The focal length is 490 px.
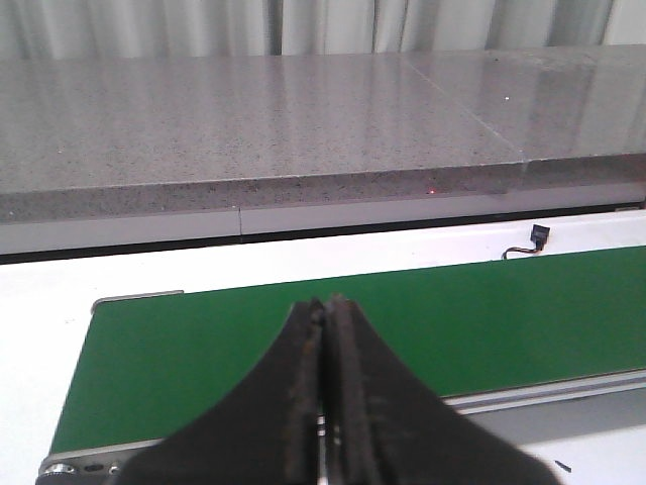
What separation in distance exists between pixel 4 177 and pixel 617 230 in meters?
0.787

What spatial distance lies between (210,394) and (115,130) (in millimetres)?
498

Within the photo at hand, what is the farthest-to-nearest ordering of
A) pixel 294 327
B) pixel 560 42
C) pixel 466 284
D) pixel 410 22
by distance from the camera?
pixel 560 42
pixel 410 22
pixel 466 284
pixel 294 327

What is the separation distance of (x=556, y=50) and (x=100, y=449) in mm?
1290

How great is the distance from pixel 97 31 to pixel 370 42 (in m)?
0.618

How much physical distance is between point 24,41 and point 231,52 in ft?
1.461

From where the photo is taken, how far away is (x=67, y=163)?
629mm

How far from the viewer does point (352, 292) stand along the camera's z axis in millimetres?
459

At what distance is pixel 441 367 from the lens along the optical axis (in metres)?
0.383

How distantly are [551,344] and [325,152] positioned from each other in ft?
1.234

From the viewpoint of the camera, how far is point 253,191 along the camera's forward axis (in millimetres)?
609

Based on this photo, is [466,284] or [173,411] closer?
[173,411]

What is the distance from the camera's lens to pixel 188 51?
1.147 metres

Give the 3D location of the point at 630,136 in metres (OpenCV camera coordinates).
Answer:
(0.441, -0.120, 0.718)

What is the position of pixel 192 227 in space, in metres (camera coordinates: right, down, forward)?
(-0.168, 0.010, 0.634)

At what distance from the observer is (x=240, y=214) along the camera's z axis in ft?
2.084

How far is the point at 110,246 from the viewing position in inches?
24.78

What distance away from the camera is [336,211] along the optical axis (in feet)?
2.150

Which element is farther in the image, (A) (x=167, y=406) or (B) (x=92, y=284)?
(B) (x=92, y=284)

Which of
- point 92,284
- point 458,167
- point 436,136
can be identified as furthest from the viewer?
point 436,136

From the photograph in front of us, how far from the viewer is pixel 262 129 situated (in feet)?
2.421

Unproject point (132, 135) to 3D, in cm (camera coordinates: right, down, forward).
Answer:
(-27.3, -12.0, 71.2)

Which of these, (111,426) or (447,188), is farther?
(447,188)
